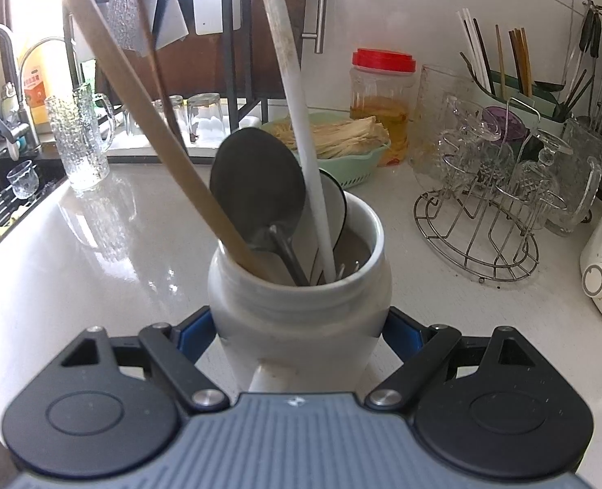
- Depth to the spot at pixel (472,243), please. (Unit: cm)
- 29.8 cm.
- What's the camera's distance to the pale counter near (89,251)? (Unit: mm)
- 279 mm.
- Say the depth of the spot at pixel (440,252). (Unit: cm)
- 28.7 cm.
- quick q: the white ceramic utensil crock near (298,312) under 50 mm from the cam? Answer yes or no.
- No.
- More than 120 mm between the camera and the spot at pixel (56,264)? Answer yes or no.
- Yes.
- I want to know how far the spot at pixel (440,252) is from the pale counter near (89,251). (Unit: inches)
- 15.0 in.
